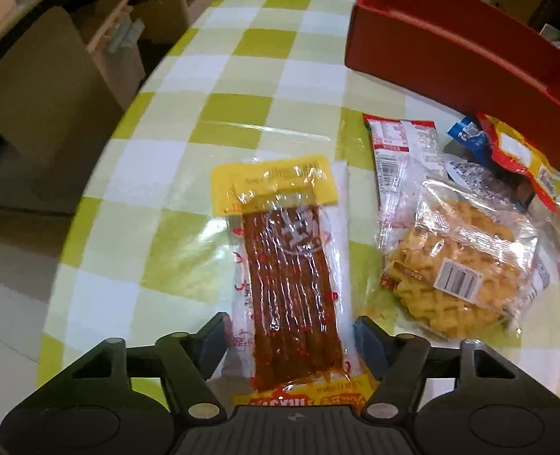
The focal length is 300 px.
The real-world distance between the red-yellow packet at column 514, row 152 and the green-checked tablecloth at column 166, row 189 is approximately 9.9 inches.
Comparing the waffle snack bag at column 453, row 270 and the green-checked tablecloth at column 166, row 189, the more distant object is the green-checked tablecloth.
Of the surface at column 274, row 59 and the red box at column 457, row 55, the one with the larger depth is the surface at column 274, row 59.
From the viewpoint of this photo, the red-white packet at column 405, row 149 is 8.1 inches away.
The camera is separated from the surface at column 322, row 303 by 6.4 inches.
In this image, the depth of the red-yellow packet at column 514, row 152 is roughly 6.3 inches.
The distance from the camera to the surface at column 399, row 328 comes out to 6.7 inches.
Between the surface at column 176, row 390 and the surface at column 552, row 279, the one closer to the camera is the surface at column 176, row 390.
